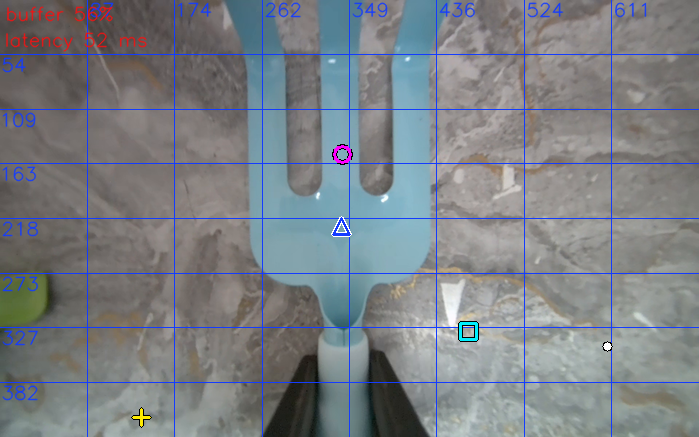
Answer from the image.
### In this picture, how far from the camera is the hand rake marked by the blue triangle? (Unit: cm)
8.9 cm.

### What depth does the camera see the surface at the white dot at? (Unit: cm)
10.1 cm.

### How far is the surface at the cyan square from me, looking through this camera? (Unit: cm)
9.7 cm.

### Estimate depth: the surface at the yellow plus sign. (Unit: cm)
9.3 cm.

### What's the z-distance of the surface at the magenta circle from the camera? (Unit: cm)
8.8 cm.

